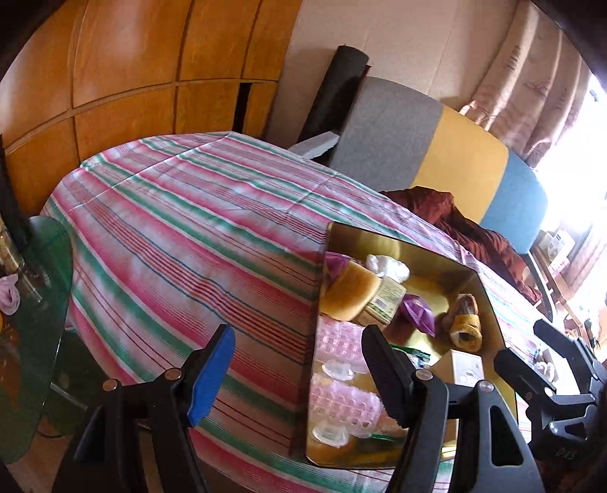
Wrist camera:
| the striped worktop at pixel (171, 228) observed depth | 296mm |
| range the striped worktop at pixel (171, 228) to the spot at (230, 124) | 895mm |
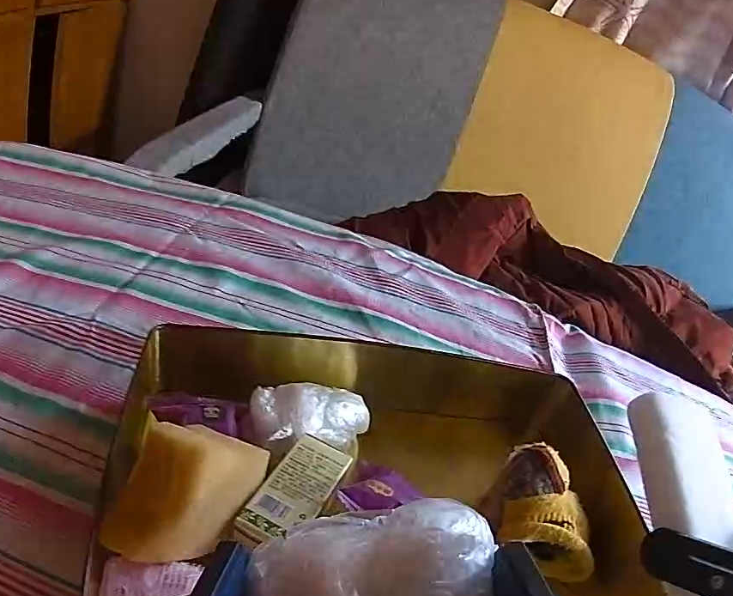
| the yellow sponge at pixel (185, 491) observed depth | 179mm |
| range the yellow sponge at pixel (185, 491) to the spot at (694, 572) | 187mm |
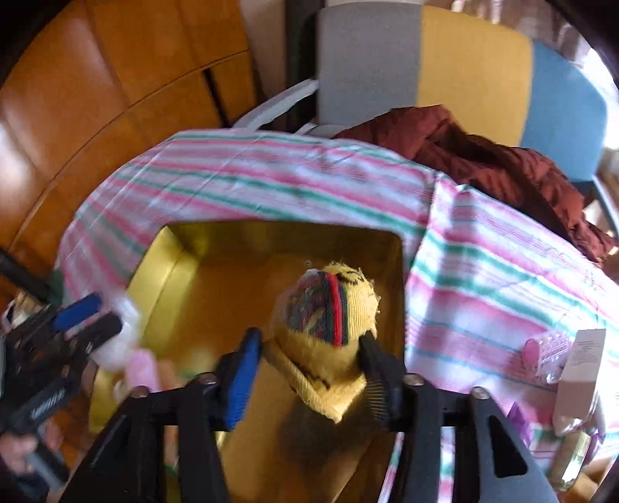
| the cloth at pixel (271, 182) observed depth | 334mm |
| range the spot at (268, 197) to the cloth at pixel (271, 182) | 35mm |
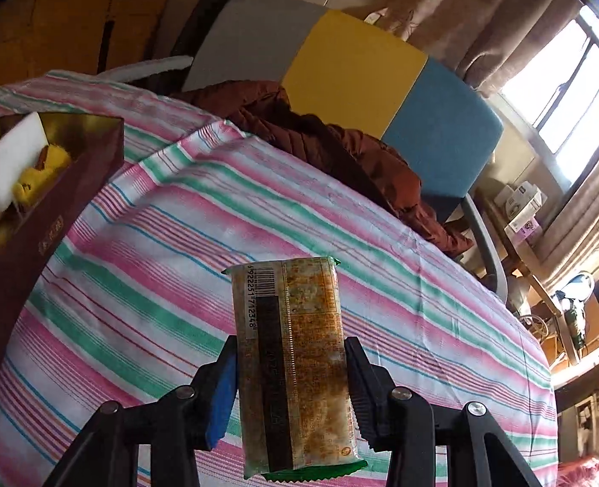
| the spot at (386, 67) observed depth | 679mm |
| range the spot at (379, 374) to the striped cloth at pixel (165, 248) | 175mm |
